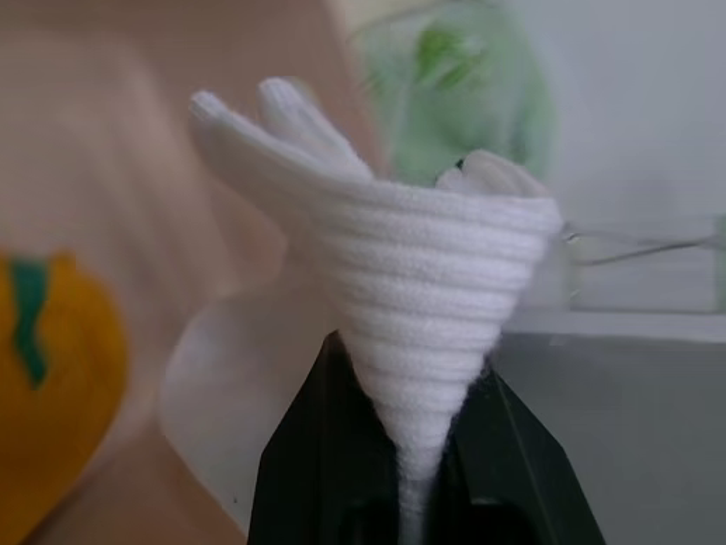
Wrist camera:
<question>Depth of the point at (87, 122) from the viewer?</question>
<answer>7.5 in</answer>
<question>Depth of the point at (334, 417) from the viewer?</question>
<answer>2.4 in</answer>
<question>Depth of the point at (145, 266) from the viewer?</question>
<answer>8.0 in</answer>
<question>Depth of the point at (162, 290) from the viewer?</question>
<answer>8.2 in</answer>
<question>Depth of the point at (54, 460) from the viewer?</question>
<answer>6.2 in</answer>
<question>Depth of the point at (440, 469) from the viewer?</question>
<answer>2.4 in</answer>
